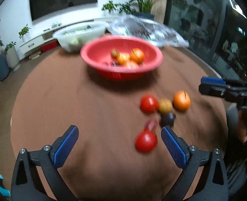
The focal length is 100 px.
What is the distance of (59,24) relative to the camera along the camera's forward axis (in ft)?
4.090

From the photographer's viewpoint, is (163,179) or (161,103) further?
(161,103)

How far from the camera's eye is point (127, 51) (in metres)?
0.317

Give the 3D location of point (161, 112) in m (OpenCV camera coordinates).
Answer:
(0.072, 0.023, 0.184)

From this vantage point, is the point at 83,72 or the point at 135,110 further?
the point at 83,72

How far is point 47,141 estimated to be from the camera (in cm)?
13.6

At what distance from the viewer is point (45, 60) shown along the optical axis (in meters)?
0.318

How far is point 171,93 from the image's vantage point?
22.8 cm

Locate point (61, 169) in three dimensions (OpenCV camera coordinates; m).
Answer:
(-0.099, 0.112, 0.112)

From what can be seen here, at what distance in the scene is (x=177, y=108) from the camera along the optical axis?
0.641 ft

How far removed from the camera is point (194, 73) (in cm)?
30.7

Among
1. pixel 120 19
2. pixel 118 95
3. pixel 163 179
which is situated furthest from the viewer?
pixel 120 19

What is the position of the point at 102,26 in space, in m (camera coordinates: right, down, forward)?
(-0.076, -0.278, 0.304)

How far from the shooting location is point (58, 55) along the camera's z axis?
1.121 ft

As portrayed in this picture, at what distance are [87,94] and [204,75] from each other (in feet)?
1.458

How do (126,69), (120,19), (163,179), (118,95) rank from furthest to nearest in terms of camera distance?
1. (120,19)
2. (118,95)
3. (126,69)
4. (163,179)

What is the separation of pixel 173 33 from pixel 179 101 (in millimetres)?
321

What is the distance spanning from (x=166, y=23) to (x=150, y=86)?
2.932 meters

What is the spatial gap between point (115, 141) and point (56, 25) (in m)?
2.259

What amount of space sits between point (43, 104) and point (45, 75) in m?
0.138

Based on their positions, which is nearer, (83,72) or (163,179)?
(163,179)

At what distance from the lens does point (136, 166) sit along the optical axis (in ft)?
0.428

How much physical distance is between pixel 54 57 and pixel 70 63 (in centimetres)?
13.6
